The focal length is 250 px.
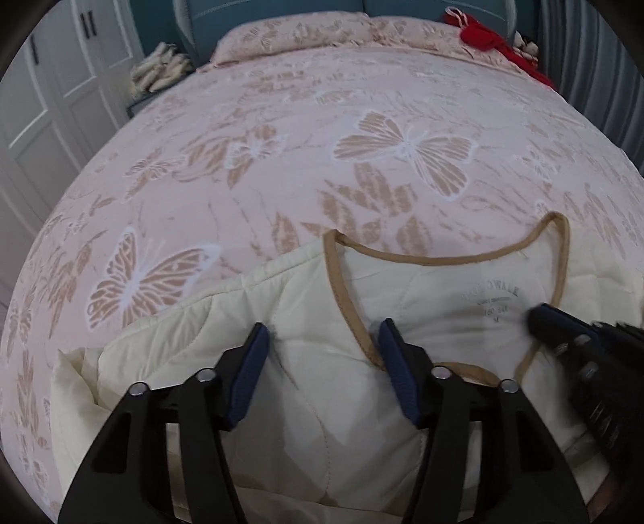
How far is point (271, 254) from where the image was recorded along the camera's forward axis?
15.1cm

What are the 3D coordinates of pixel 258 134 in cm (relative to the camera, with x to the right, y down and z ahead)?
(-7.2, -14.4, 24.8)

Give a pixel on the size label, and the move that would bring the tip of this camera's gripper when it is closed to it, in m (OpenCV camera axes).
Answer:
[489, 304], offset (0.096, -0.011, -0.014)

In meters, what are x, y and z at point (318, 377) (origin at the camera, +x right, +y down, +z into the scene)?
(-0.001, 0.053, 0.106)

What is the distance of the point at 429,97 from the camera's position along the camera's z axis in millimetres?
292

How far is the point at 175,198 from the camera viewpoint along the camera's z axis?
0.657 ft

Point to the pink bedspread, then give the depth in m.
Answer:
(281, 121), 0.263 m

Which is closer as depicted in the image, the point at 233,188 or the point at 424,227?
the point at 424,227

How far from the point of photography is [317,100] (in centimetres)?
29.4

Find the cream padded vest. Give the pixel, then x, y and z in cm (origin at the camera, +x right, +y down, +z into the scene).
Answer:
[289, 362], at (-1.6, 4.8, 11.1)

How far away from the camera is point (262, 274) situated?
13.9 cm

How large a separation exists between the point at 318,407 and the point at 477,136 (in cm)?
30.4

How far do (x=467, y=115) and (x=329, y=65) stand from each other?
0.377 metres

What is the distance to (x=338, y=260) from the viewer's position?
133 mm

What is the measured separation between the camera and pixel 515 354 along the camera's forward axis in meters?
0.098

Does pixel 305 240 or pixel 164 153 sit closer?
pixel 305 240

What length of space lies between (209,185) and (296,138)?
3.90 inches

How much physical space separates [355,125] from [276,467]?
0.957ft

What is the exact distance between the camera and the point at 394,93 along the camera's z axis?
30.2 centimetres

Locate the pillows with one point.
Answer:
(298, 38)

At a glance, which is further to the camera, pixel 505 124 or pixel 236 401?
pixel 505 124
